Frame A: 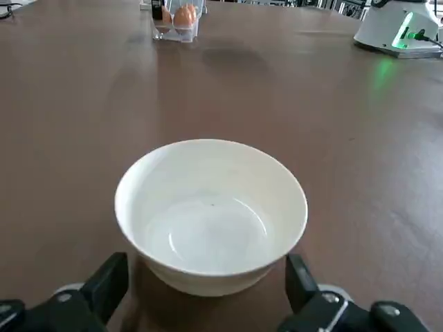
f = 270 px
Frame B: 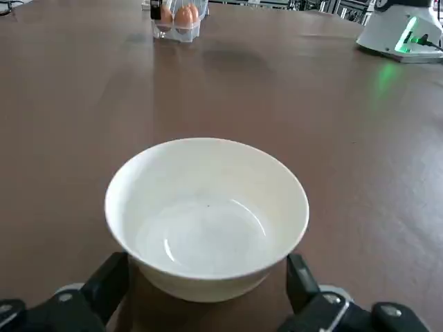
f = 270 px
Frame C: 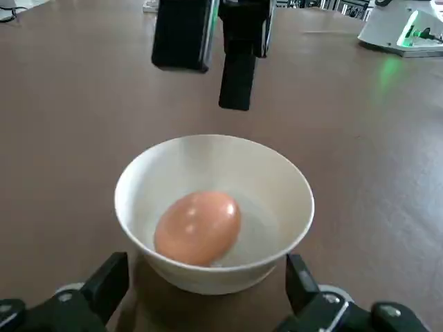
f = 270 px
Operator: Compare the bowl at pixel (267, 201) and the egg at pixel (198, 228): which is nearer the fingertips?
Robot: egg
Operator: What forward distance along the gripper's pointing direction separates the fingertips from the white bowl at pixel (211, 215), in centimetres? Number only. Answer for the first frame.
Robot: 5.8
